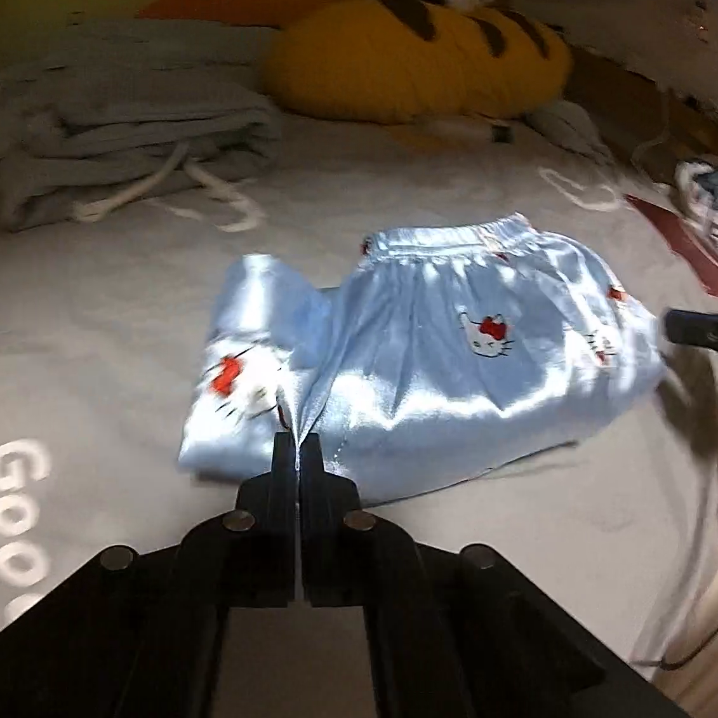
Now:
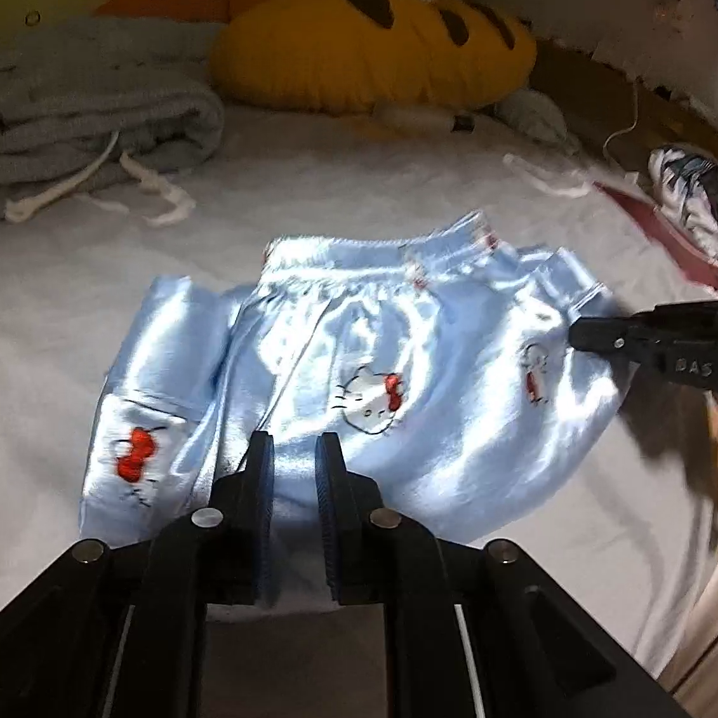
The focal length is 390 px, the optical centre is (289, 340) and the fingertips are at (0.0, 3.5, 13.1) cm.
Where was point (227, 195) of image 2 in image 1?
[293, 206]
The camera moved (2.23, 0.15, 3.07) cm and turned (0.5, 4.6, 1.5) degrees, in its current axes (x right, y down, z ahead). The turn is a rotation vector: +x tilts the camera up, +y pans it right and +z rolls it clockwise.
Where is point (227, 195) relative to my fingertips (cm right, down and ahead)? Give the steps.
Match in image 1: (293, 206)
Lens distortion: too large to triangulate
Depth by eye: about 28.6 cm
Right of the camera: about -4.8 cm
Down from the camera: about -11.2 cm
From the fingertips = (right, down, depth) - fingertips = (-4.8, -11.2, 28.6) - (0.0, 3.5, 13.1) = (-4.8, -14.7, 15.5) cm
Between the fingers? no
